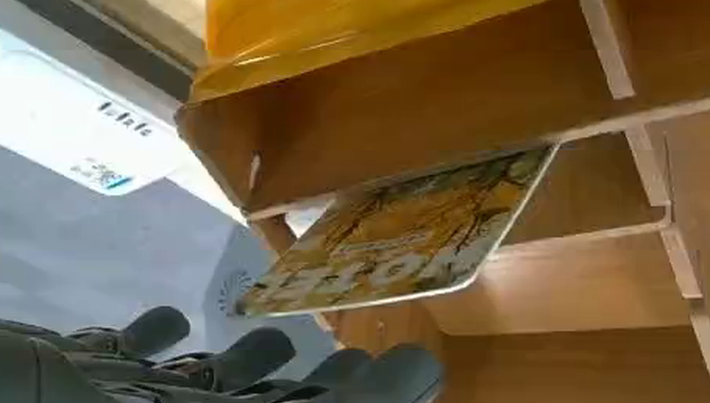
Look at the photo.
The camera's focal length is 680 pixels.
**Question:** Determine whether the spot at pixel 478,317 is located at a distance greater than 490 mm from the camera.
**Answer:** nope

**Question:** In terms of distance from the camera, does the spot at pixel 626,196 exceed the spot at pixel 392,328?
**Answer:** nope

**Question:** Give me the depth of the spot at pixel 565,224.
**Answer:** around 158 mm

